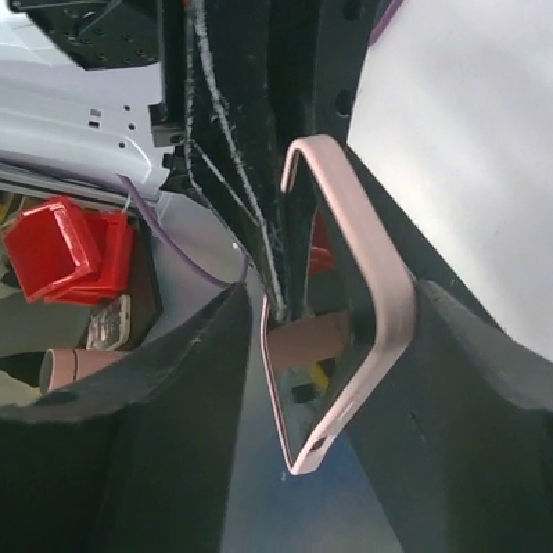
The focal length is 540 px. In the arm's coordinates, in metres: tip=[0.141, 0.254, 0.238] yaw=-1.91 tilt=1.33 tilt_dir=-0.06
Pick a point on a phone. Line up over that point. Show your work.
Phone: pixel (355, 358)
Where the gripper would land: (343, 293)
Gap right in the picture: about -0.003 m
Gap up in the picture: about -0.017 m
Picture right, in the arm's axes = (cos(yaw), sin(yaw)) = (cos(-1.91), sin(-1.91)) = (-0.333, -0.943)
Picture up, in the arm's axes = (-sin(yaw), cos(yaw)) = (0.943, -0.333)
Move = gap right * picture right + gap up * picture up = -0.003 * (-0.333, -0.943) + (-0.017) * (0.943, -0.333) = (-0.015, 0.008) m
Target = tip + move = (0.141, 0.254) + (-0.015, 0.008) = (0.126, 0.262) m
Length of the move = sqrt((-0.015)^2 + 0.008^2) = 0.017 m
Already lined up (within 0.02 m)? 0.017 < 0.02, so yes
